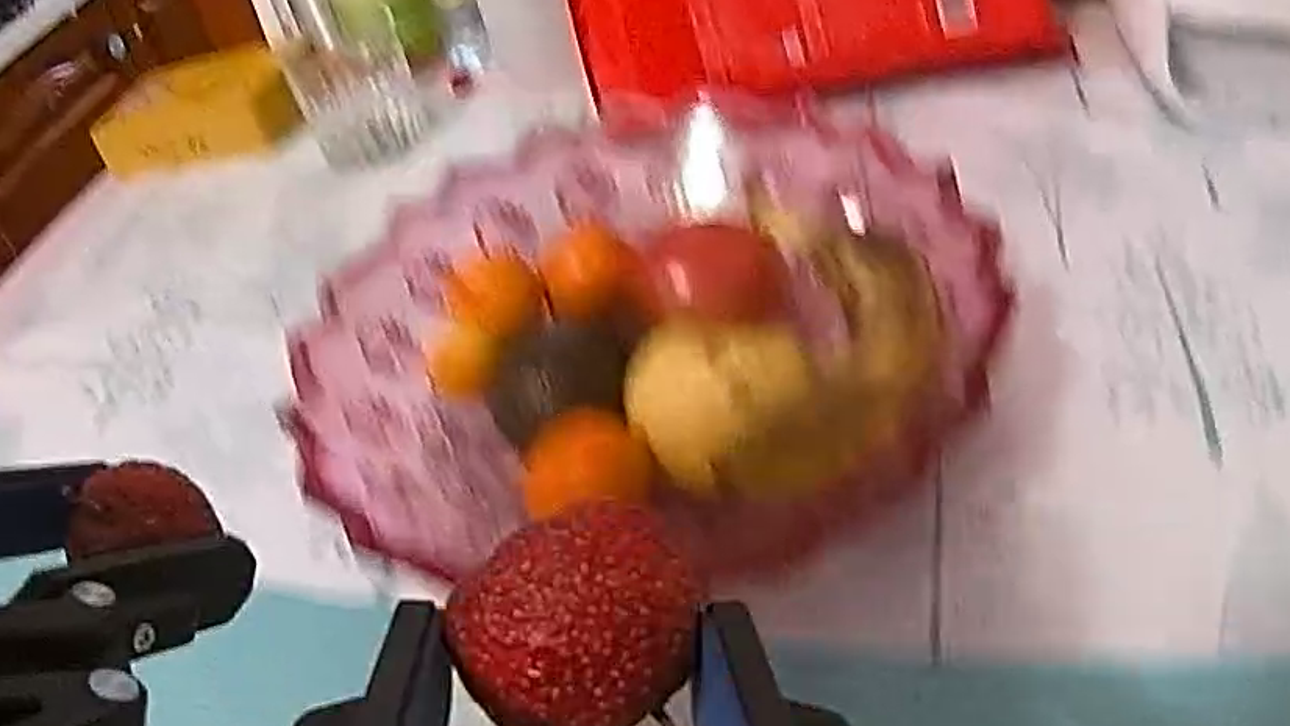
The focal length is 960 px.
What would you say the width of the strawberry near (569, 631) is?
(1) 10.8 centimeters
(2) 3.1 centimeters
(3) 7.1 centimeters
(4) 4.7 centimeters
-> 2
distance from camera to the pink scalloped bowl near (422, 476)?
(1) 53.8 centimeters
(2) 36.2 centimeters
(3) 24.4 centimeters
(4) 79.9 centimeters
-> 2
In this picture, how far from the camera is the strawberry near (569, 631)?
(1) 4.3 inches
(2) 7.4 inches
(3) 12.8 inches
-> 1
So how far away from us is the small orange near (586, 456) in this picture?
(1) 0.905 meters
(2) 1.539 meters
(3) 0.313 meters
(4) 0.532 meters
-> 3
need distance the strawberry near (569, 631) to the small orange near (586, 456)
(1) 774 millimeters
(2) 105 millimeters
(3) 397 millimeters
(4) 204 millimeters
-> 4
